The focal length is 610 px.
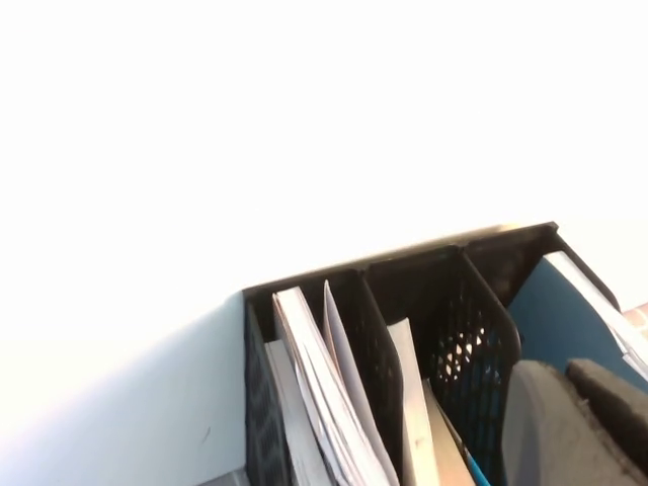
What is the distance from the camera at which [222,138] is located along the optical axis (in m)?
0.326

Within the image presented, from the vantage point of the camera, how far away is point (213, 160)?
1.092ft

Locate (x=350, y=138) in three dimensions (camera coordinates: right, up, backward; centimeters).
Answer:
(1.8, 6.8, -36.8)

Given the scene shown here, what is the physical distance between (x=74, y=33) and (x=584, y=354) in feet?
1.351

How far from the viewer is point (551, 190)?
0.513 meters

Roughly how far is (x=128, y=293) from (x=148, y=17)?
17.3cm

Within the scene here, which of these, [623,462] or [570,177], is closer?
[623,462]

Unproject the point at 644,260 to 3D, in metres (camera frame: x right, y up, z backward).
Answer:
(0.375, -0.011, -0.715)

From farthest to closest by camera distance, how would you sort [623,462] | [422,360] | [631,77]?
1. [422,360]
2. [631,77]
3. [623,462]

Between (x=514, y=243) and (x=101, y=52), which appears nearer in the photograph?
(x=101, y=52)

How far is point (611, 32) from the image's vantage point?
408mm

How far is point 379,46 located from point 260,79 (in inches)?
2.72

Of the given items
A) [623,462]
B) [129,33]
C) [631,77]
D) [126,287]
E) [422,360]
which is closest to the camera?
[623,462]

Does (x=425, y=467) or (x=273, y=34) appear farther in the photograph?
(x=425, y=467)

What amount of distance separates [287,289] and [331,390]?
0.301 ft

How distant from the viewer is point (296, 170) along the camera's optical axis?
1.202 feet

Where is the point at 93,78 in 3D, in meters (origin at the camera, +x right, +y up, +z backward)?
(-0.100, 0.076, -0.272)

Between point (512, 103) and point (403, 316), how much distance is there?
7.69 inches

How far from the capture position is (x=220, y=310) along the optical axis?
1.401 ft

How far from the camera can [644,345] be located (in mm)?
443

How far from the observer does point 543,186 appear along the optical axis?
0.502m

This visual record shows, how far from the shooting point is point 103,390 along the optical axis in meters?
0.432
